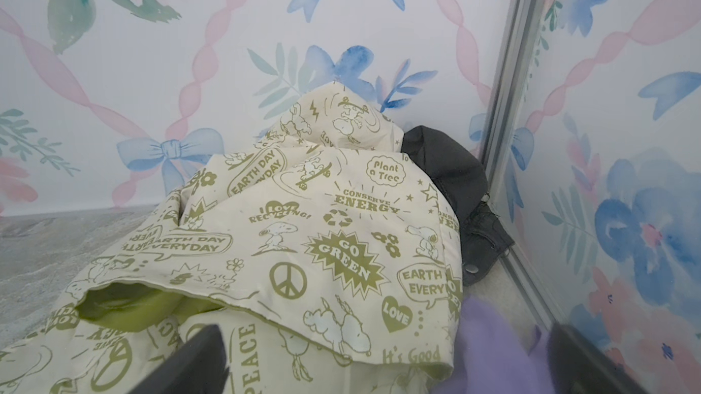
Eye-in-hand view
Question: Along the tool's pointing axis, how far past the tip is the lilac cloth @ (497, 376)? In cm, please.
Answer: 9.6 cm

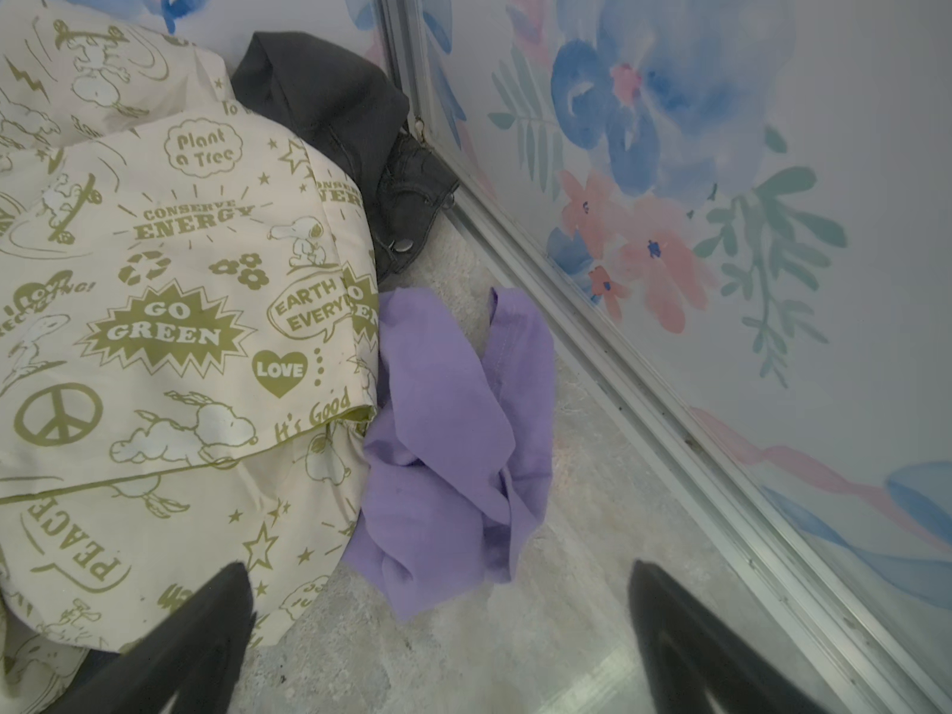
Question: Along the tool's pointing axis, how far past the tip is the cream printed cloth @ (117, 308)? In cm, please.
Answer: 15.9 cm

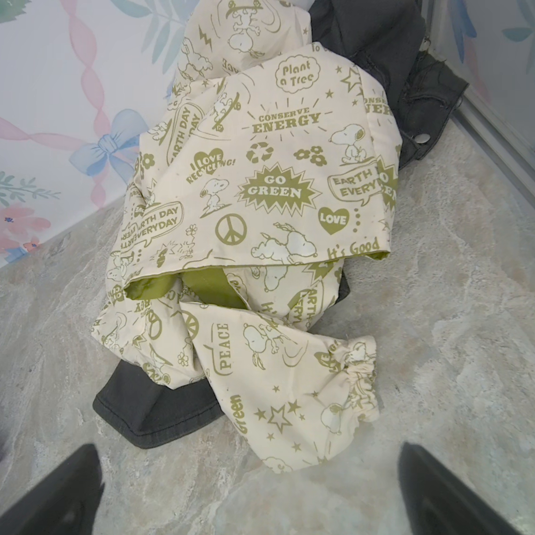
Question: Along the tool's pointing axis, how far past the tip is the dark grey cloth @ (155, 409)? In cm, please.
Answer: 22.2 cm

